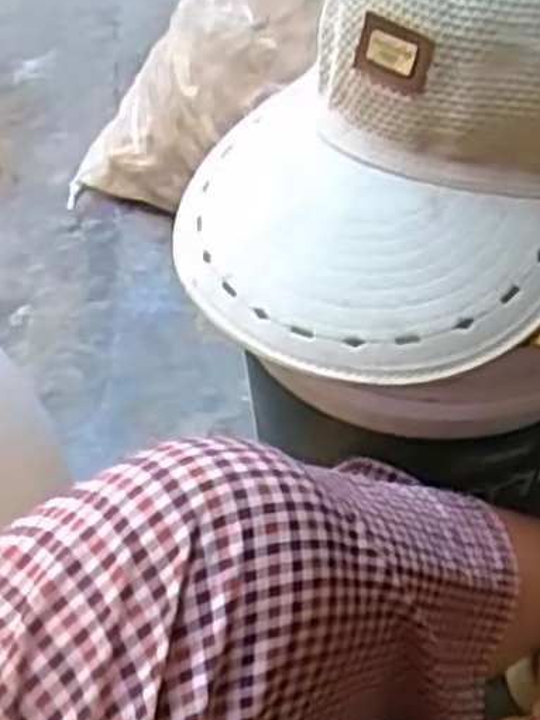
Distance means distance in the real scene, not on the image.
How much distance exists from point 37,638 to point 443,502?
0.239 metres

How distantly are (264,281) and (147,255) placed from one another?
406 millimetres

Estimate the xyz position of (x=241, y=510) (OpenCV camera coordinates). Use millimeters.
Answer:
(-10, 53, 358)

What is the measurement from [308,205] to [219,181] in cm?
7.0

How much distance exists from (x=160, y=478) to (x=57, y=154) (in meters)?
0.750

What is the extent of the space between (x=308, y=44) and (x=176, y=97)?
152 mm

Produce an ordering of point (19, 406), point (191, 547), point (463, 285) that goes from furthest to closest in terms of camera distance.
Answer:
1. point (19, 406)
2. point (463, 285)
3. point (191, 547)

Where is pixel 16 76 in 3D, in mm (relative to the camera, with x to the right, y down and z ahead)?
(-278, -310, 1174)

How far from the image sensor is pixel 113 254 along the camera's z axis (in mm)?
927

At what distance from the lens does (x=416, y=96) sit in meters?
0.518

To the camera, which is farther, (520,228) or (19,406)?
(19,406)

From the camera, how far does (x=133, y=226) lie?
0.951 meters

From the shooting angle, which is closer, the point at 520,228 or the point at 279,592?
the point at 279,592

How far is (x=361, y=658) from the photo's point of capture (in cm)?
39.8

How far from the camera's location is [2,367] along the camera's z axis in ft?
1.894

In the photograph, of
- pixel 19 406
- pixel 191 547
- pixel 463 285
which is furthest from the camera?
pixel 19 406

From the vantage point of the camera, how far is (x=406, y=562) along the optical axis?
426 mm

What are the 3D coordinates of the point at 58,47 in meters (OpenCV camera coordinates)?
(-0.236, -0.350, 1.201)

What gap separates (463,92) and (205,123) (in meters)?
0.372

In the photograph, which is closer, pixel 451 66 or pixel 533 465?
pixel 451 66

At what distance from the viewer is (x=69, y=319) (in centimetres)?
90.4

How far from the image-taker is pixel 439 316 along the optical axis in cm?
49.9

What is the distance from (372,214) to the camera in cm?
51.9
